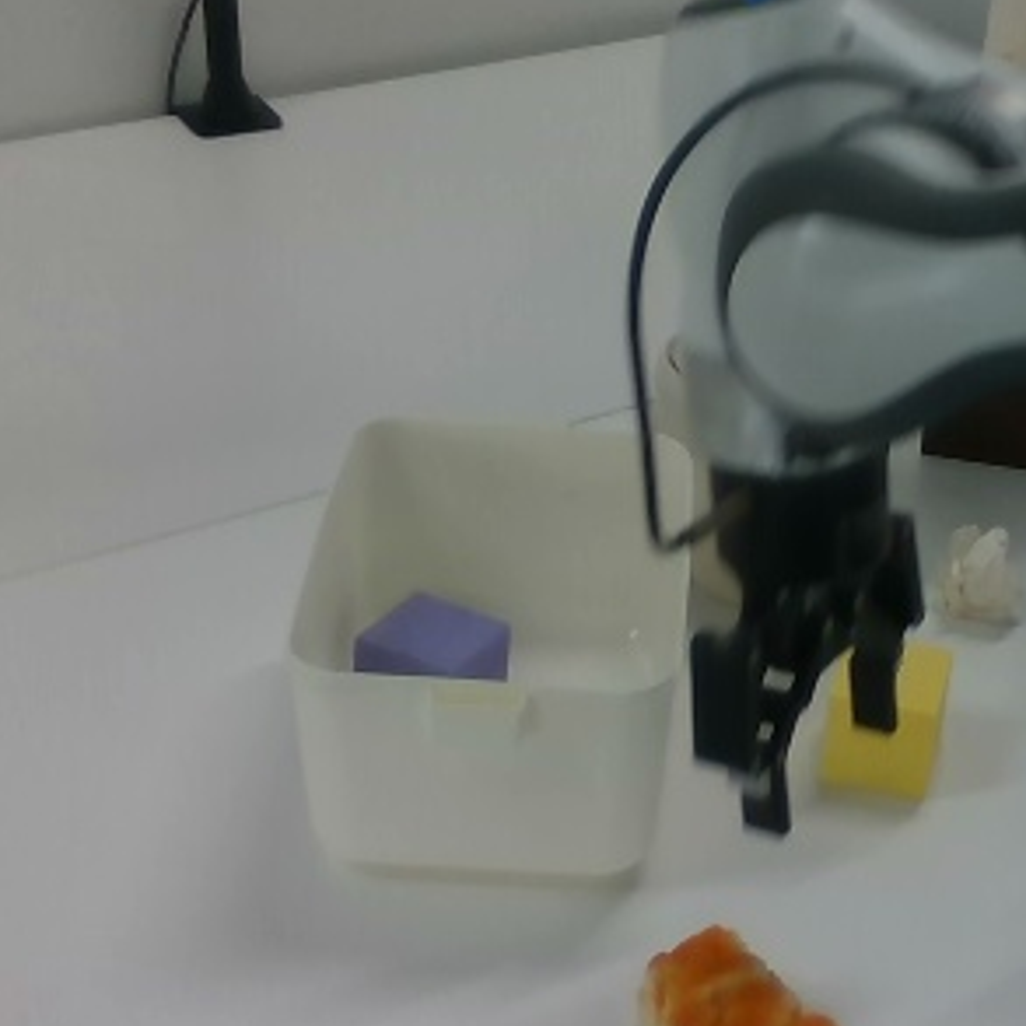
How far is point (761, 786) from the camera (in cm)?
89.5
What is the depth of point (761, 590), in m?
0.873
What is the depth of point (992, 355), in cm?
67.8
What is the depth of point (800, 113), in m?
0.777
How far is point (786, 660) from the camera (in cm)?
89.1
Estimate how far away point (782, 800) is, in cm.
90.1
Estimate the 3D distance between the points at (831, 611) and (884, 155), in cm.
25.0
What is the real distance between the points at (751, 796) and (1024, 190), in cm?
34.0
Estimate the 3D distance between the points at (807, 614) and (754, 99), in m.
0.223
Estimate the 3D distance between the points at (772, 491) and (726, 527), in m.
0.035
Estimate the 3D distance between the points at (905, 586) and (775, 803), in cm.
12.1
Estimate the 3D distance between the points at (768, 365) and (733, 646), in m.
0.179
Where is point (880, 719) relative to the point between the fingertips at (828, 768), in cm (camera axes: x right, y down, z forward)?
2.4, -1.9, 3.0
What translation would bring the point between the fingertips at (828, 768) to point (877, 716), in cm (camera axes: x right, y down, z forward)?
2.3, -2.1, 3.0
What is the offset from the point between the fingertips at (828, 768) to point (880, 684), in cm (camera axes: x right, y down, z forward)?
2.4, -3.6, 2.1
